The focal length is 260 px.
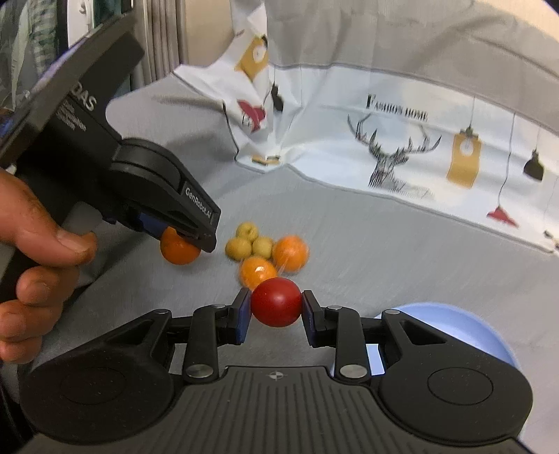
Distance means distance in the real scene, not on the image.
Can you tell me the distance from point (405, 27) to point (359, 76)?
0.501 ft

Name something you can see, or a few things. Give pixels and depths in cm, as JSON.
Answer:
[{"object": "grey cloth", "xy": [384, 251], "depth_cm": 30.5}, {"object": "blue plate", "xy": [465, 325], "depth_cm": 19.6}, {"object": "red round fruit", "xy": [276, 302], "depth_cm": 13.0}]

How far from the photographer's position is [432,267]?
281 mm

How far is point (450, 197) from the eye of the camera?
0.398 metres

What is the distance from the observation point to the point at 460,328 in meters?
0.198

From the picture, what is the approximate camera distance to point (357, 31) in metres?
0.384

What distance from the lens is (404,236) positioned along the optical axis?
0.326 metres

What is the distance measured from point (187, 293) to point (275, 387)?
0.227 meters

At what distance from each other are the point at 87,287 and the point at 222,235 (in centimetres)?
18.7

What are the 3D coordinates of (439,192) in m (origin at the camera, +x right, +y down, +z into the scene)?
(0.297, -0.077, 0.408)

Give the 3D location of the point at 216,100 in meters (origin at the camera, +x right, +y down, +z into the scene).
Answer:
(-0.097, -0.212, 0.368)

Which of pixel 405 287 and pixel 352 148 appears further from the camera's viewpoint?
pixel 352 148

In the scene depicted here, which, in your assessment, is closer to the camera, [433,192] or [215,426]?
[215,426]

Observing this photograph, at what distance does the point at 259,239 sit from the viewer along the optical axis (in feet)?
0.961

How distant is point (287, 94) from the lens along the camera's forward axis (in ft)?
1.606

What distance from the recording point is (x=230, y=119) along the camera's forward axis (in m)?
0.409

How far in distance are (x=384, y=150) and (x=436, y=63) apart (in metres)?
0.218
